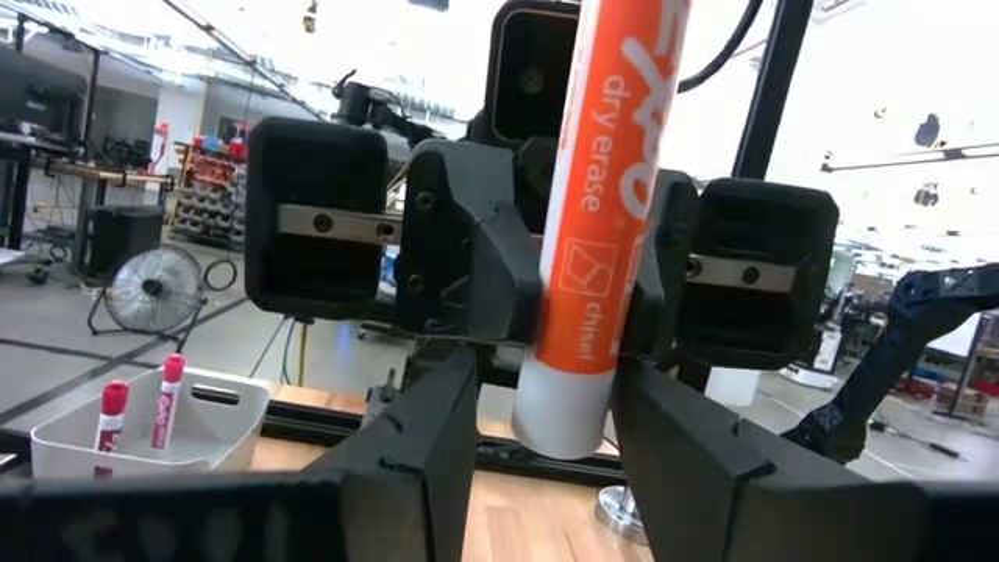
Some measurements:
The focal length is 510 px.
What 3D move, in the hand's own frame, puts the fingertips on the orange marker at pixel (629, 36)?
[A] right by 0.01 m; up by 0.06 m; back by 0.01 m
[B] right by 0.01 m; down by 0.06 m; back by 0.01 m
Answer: A
